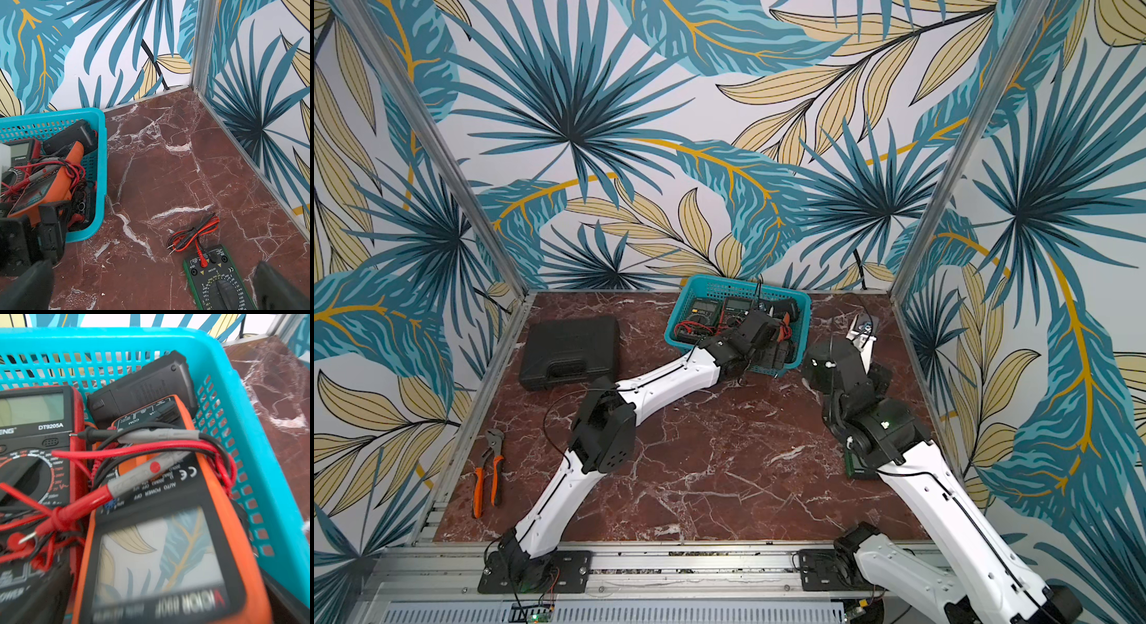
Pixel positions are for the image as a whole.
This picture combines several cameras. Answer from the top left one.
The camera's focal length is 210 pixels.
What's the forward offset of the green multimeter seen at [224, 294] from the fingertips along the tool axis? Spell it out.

Five inches.

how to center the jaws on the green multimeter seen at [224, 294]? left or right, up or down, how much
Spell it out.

Four inches to the right and nine inches down.

